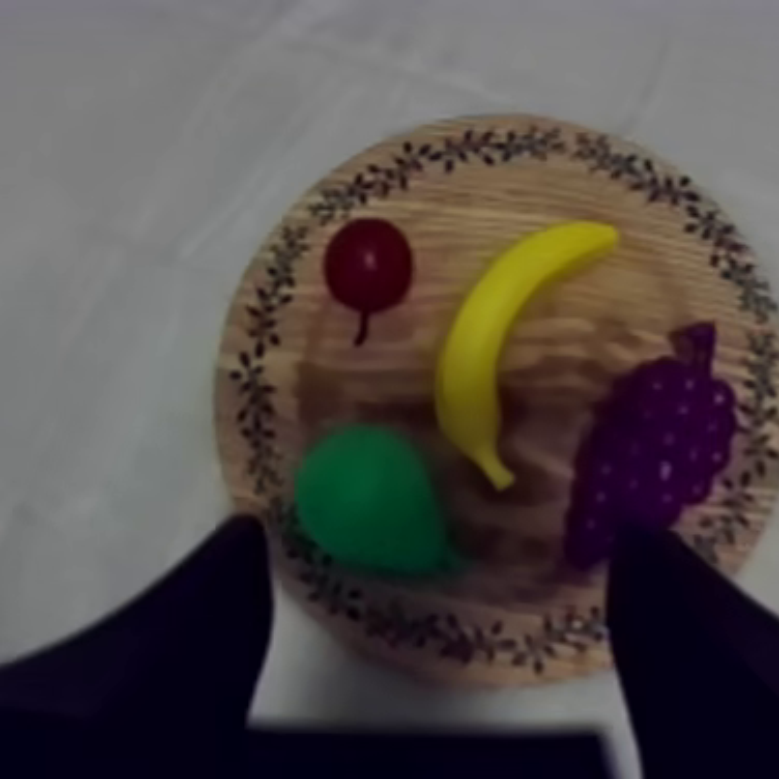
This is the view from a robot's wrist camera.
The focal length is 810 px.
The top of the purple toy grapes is 0.051 m above the table.
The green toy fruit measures 0.063 m across.
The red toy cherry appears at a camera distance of 0.398 m.
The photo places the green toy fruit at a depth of 0.362 m.
